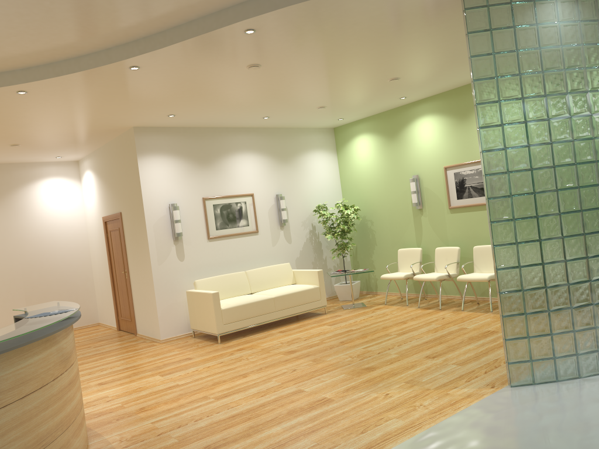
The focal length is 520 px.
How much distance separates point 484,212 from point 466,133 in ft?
4.14

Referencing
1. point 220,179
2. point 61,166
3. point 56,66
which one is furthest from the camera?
point 61,166

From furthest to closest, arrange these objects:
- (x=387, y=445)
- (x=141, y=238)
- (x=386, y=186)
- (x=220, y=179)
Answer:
1. (x=386, y=186)
2. (x=220, y=179)
3. (x=141, y=238)
4. (x=387, y=445)

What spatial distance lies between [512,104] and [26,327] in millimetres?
4088

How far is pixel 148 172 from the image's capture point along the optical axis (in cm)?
804

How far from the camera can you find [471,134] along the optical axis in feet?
26.2

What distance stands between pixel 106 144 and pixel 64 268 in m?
2.84

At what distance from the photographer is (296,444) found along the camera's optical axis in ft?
12.5

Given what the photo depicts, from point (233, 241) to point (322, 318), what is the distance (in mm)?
2003

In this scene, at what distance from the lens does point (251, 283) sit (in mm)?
8565

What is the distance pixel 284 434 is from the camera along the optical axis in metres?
3.99

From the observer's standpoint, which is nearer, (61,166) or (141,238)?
(141,238)

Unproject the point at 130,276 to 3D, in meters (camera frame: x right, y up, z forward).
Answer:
(-2.86, -0.88, 8.78)

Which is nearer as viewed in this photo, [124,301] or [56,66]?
[56,66]

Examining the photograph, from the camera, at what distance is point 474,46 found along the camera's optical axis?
4.34 metres

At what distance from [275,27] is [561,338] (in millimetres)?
3640

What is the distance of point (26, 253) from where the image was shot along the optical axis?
32.2ft

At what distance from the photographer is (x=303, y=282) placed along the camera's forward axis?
8.93 m

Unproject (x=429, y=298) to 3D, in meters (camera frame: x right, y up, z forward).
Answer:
(2.21, -1.26, 8.87)

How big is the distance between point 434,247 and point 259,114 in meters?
3.65

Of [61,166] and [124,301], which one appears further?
[61,166]

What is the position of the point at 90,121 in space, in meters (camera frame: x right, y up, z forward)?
(-2.92, 1.44, 7.24)

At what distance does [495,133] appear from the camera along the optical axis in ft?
14.2
